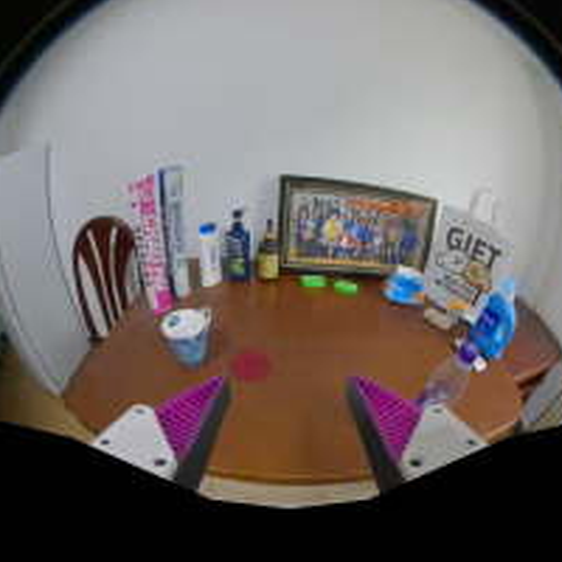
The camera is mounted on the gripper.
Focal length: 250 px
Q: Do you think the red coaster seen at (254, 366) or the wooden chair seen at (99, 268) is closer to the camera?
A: the red coaster
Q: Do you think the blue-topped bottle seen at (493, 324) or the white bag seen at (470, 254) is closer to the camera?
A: the blue-topped bottle
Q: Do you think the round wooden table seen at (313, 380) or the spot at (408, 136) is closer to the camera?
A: the round wooden table seen at (313, 380)
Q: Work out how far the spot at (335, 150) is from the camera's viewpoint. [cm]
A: 76.7 centimeters
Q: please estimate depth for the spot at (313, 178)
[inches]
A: 30.2 inches
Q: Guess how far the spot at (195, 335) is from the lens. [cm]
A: 43.2 centimeters
